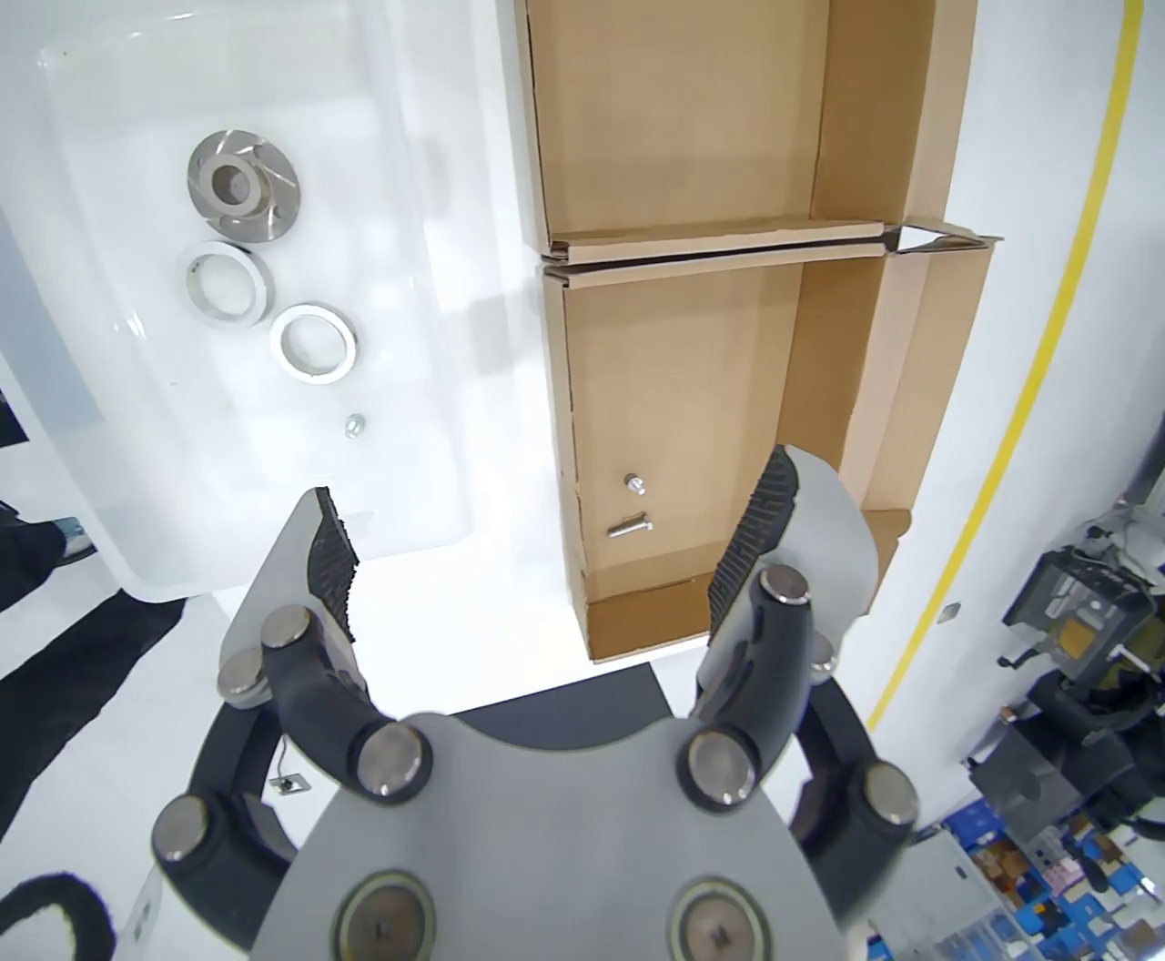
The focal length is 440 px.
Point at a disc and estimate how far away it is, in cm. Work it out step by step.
Location: (242, 187)
Edge pixels: (243, 130), (243, 242)
Size in the image = 242 − 130 = 112 px
Physical size ≈ 5.6 cm
Distance = focal length × physical size / size in the image = 440 × 5.6 / 112 = 22.0 cm
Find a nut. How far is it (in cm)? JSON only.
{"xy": [352, 423], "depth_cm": 30.8}
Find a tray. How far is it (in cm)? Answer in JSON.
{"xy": [92, 382], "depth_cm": 26.1}
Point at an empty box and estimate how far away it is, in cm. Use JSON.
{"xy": [672, 111], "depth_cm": 25.9}
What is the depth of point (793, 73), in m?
0.263
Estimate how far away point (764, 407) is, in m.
0.377
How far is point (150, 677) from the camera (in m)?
1.170
